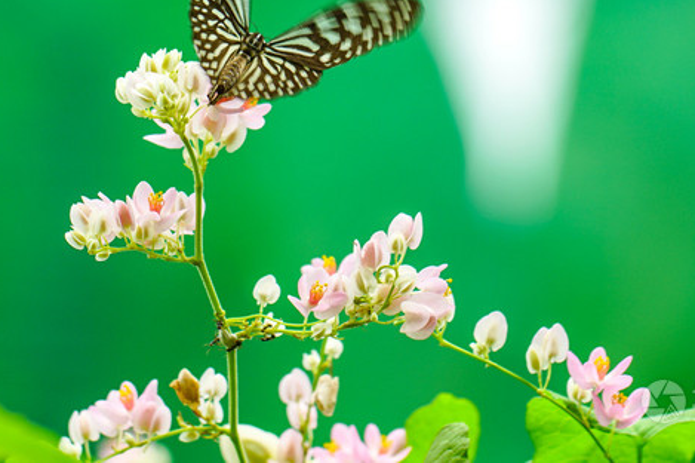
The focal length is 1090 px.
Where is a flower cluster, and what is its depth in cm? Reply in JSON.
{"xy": [583, 374], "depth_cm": 28.6}
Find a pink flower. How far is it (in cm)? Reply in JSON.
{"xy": [228, 120], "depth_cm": 30.2}
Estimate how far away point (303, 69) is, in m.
0.394
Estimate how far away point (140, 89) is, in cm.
28.8
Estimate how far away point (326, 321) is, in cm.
28.4
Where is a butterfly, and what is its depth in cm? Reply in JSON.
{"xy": [294, 46], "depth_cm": 38.6}
